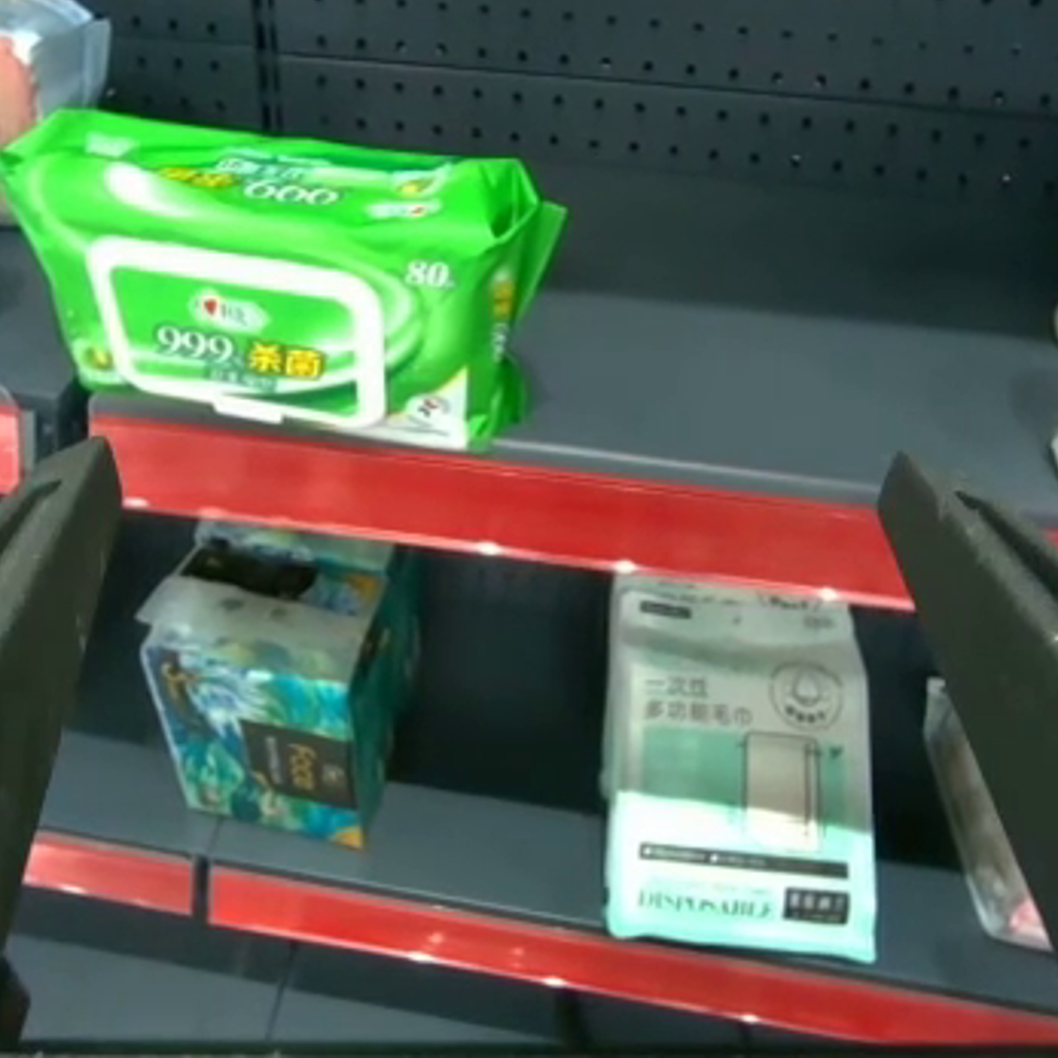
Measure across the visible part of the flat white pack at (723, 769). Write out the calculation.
Real size ~ 18.3 cm
Edges: (602, 769), (870, 769)
Size in pixels = 870 - 602 = 268 px
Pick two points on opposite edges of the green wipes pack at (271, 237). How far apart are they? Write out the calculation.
Real size ~ 10.7 cm
Edges: (251, 414), (283, 139)
Size in pixels = sqrt((283 - 251)**2 + (414 - 139)**2) = 277 px
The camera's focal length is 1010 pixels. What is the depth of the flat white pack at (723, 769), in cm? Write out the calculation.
Depth = focal length * real size / size in pixels = 1010 * 18.3 / 268 = 69.0 cm
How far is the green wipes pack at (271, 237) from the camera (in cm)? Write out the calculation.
Depth = focal length * real size / size in pixels = 1010 * 10.7 / 277 = 39.0 cm
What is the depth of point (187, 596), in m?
0.680
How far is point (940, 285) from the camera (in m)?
0.513
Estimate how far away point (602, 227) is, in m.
0.547
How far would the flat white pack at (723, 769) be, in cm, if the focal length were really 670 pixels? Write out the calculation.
Depth = focal length * real size / size in pixels = 670 * 18.3 / 268 = 45.8 cm
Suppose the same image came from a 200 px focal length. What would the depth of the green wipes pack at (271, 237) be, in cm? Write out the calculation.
Depth = focal length * real size / size in pixels = 200 * 10.7 / 277 = 7.7 cm
